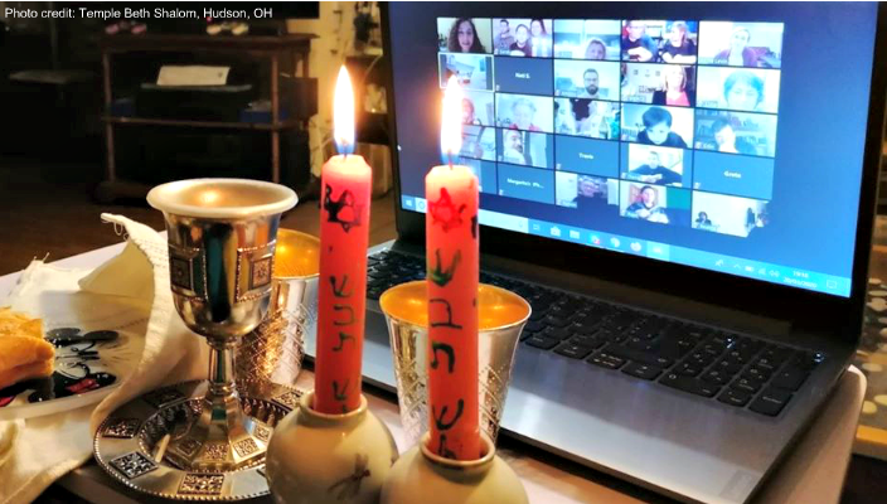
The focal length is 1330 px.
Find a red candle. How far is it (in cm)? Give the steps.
Position in the image: (451, 296)
Edges: (451, 81), (459, 459)
Span in pixels = √((459 − 451)² + (459 − 81)²) = 378 px
Physical span ≈ 14.9 cm
Distance from the camera = focal length × physical span / span in pixels = 1330 × 14.9 / 378 = 52.4 cm
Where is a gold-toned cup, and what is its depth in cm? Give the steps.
Position in the image: (282, 318)
Edges: (258, 396), (309, 234)
Span in pixels = √((309 − 258)² + (396 − 234)²) = 170 px
Physical span ≈ 8.9 cm
Distance from the camera = focal length × physical span / span in pixels = 1330 × 8.9 / 170 = 69.6 cm
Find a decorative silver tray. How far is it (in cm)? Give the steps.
Position in the image: (151, 439)
Edges: (93, 449), (270, 436)
Span in pixels = √((270 − 93)² + (449 − 436)²) = 177 px
Physical span ≈ 8.6 cm
Distance from the camera = focal length × physical span / span in pixels = 1330 × 8.6 / 177 = 64.6 cm
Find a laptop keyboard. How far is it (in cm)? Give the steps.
Position in the image: (639, 342)
Edges: (371, 266), (801, 383)
Span in pixels = √((801 − 371)² + (383 − 266)²) = 446 px
Physical span ≈ 25.4 cm
Distance from the camera = focal length × physical span / span in pixels = 1330 × 25.4 / 446 = 75.7 cm
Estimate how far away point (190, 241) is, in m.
0.598
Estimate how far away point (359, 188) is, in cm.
54.5
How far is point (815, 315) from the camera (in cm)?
77.8
